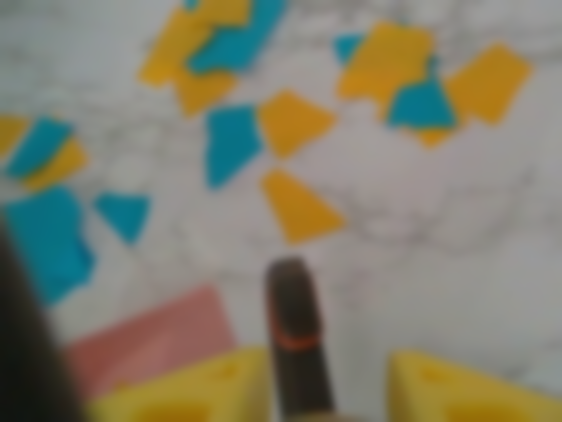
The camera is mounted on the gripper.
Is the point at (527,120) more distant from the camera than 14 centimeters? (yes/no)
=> Yes.
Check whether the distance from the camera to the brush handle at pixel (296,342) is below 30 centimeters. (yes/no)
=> Yes.
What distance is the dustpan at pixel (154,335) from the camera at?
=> It's roughly 33.1 centimeters from the lens.
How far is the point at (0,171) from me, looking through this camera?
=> 42.5 centimeters, roughly.
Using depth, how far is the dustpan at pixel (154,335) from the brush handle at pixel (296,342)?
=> Approximately 20.1 centimeters.
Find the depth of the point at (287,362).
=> Depth: 15.5 centimeters.
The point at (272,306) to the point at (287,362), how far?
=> roughly 1.8 centimeters
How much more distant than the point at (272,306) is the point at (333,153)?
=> The point at (333,153) sits 18.2 centimeters further back.
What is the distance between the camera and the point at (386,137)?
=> Looks like 33.6 centimeters.
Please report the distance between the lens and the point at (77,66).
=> Roughly 44.8 centimeters.
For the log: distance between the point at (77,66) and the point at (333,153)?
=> Somewhere around 25.9 centimeters.
